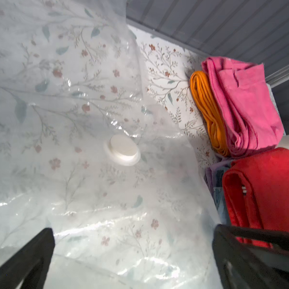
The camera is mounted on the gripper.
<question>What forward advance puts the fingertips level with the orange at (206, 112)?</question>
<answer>about 0.337 m</answer>
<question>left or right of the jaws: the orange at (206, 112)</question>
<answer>right</answer>
